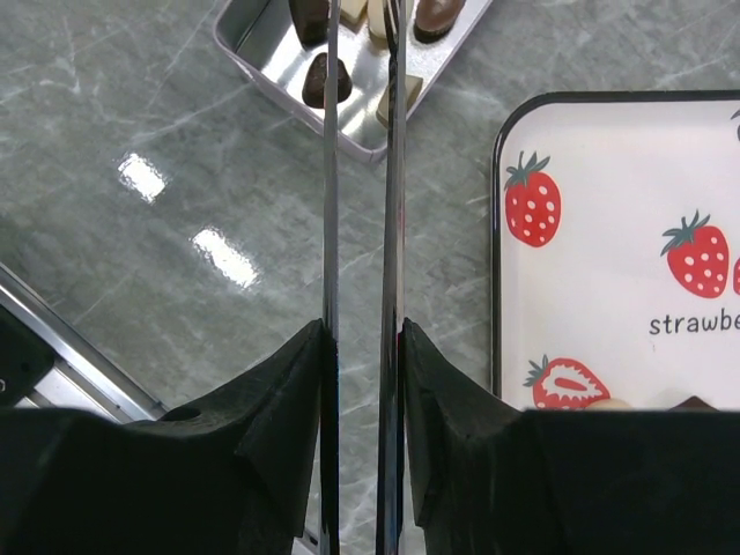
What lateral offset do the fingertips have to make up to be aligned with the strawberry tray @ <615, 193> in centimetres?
Looks like 17.0cm to the right.
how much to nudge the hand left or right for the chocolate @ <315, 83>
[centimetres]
Estimate: 3.5cm to the left.
